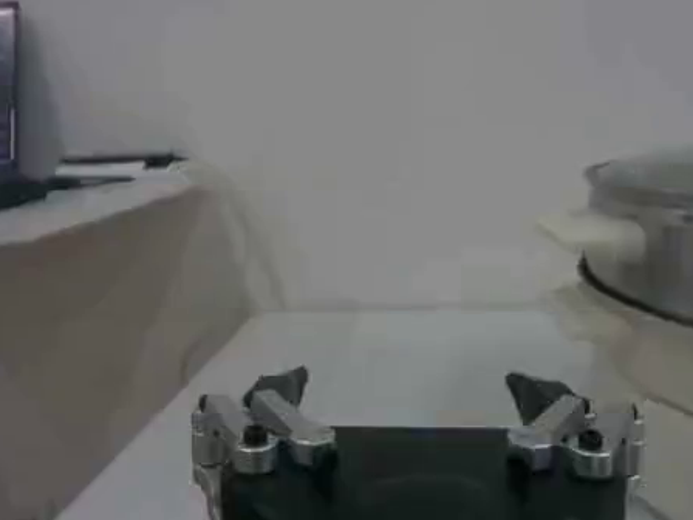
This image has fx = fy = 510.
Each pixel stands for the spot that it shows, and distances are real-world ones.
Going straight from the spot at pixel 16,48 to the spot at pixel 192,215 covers 33.6 cm.
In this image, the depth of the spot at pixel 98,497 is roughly 42.3 cm.
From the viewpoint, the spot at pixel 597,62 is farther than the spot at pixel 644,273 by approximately 31.8 cm.
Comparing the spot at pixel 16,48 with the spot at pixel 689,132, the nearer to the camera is the spot at pixel 689,132.
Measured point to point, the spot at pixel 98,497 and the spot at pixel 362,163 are 48.5 cm apart.
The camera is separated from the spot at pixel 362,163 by 70.9 cm.
